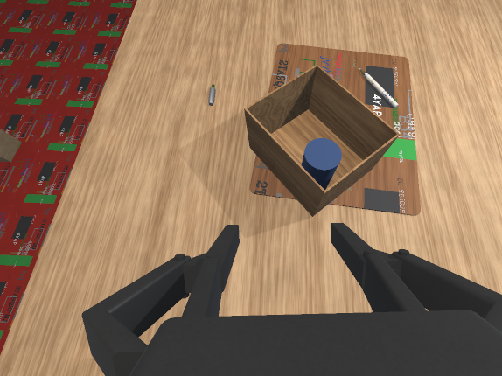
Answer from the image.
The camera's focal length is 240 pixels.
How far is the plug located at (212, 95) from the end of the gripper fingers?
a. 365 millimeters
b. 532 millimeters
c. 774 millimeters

a

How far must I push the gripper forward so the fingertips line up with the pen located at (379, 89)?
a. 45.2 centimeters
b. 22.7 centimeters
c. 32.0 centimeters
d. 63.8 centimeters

c

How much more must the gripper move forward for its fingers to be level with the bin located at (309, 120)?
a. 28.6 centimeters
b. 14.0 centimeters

a

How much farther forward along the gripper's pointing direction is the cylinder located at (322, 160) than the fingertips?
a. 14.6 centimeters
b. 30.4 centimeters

a

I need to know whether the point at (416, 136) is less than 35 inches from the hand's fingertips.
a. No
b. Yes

b

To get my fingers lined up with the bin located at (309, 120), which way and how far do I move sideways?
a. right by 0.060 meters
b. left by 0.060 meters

a

